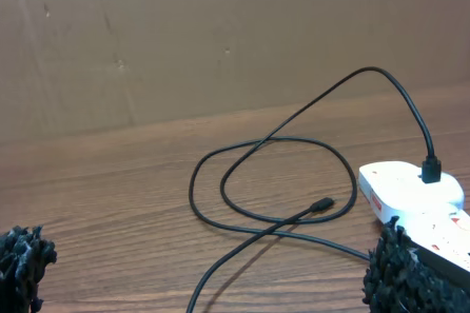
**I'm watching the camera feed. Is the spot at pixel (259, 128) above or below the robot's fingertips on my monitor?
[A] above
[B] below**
[A]

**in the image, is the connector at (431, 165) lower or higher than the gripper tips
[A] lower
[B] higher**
[B]

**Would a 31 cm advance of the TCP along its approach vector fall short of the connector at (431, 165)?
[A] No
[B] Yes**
[A]

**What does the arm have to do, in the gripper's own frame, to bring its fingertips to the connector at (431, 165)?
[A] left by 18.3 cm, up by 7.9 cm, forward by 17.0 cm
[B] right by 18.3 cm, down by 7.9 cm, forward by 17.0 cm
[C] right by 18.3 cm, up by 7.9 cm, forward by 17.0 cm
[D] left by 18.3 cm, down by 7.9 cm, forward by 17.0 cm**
[B]

